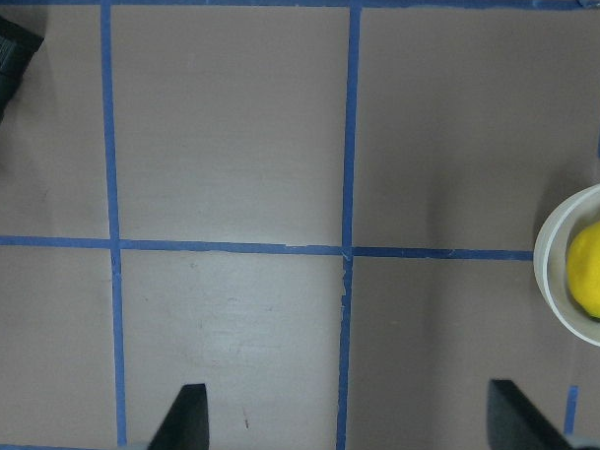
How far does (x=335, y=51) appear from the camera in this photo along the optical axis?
0.44 meters

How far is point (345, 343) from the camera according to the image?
1.565 ft

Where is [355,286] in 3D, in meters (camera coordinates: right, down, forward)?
(0.057, 0.063, 0.468)

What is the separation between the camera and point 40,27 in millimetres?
449

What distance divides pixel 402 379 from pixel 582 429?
0.654 feet

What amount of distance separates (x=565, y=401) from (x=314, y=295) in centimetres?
28.6

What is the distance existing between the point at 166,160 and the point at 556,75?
0.39 metres

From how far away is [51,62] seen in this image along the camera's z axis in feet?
1.49

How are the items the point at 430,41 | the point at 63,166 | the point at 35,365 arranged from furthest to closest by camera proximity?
the point at 35,365, the point at 63,166, the point at 430,41

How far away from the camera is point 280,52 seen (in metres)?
0.44

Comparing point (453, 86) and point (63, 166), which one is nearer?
point (453, 86)

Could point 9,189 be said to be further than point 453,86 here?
Yes

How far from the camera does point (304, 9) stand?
433mm

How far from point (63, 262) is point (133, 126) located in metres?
0.16

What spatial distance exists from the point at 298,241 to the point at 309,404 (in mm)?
177

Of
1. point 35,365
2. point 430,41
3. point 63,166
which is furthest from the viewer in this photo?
point 35,365

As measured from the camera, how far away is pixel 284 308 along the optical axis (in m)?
0.48

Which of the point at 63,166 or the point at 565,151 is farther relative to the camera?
the point at 63,166

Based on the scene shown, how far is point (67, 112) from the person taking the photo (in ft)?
1.51

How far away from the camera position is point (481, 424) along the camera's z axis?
0.48 metres

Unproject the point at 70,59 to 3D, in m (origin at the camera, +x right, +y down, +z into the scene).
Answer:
(-0.225, -0.162, 0.452)

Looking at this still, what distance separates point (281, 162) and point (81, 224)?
21.7cm

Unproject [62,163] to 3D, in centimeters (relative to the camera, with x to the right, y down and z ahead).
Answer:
(-24.1, -6.2, 46.8)
